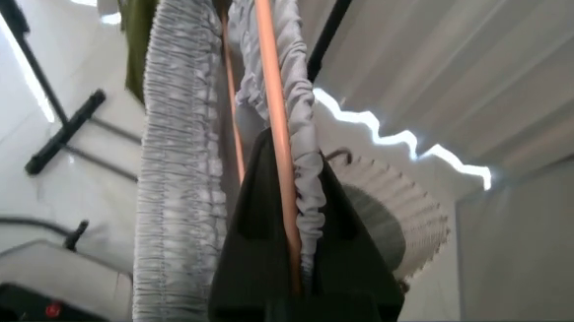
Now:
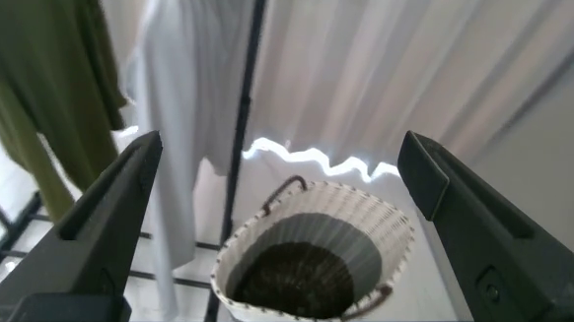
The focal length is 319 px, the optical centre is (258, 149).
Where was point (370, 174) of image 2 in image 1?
[419, 153]
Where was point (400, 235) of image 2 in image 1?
[433, 234]
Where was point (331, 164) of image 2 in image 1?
[382, 133]
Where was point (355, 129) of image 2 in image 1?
[419, 104]
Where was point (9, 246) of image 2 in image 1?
[65, 141]
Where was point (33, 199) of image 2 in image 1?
[88, 101]
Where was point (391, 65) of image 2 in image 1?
[485, 44]
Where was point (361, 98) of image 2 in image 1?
[437, 74]
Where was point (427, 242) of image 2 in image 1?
[456, 238]
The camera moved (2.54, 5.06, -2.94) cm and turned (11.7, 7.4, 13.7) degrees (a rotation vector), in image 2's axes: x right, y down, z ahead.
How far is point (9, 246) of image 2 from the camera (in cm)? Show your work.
Same point in image 1: (65, 141)
Lens distortion: too large to triangulate
Depth by eye ~ 105.5 cm
